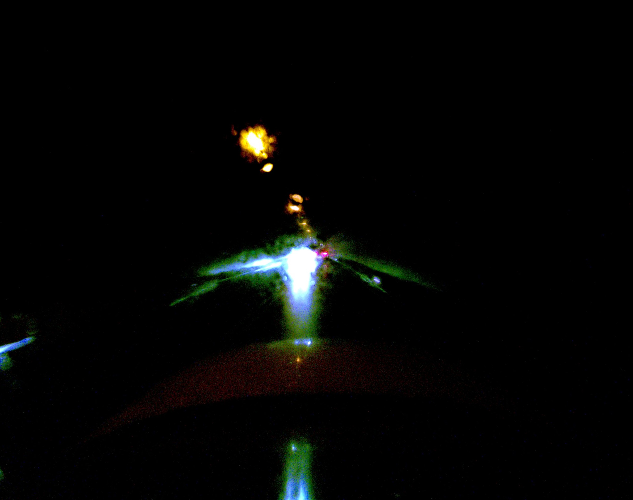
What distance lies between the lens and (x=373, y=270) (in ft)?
48.1

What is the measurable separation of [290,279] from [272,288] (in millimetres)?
3243

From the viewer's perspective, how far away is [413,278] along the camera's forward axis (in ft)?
29.7

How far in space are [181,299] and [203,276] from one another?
1.89 feet

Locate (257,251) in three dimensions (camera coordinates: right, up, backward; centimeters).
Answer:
(-664, -31, -2475)

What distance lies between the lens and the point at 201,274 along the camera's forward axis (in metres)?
4.50

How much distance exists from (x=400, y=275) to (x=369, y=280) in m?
1.50

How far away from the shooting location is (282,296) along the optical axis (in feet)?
27.4

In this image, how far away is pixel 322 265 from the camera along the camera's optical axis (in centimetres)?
2961

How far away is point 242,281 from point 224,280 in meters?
0.65

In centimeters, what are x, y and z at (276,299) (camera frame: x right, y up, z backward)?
(-141, -159, -753)

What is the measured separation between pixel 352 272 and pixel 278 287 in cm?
643

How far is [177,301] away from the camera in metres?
3.92

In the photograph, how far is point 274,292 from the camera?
8791mm

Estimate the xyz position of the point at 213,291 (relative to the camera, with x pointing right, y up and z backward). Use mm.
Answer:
(-2337, -920, -5141)

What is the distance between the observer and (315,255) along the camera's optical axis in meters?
29.7

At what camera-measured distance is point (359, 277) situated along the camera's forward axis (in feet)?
40.7

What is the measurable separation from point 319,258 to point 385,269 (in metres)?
17.2
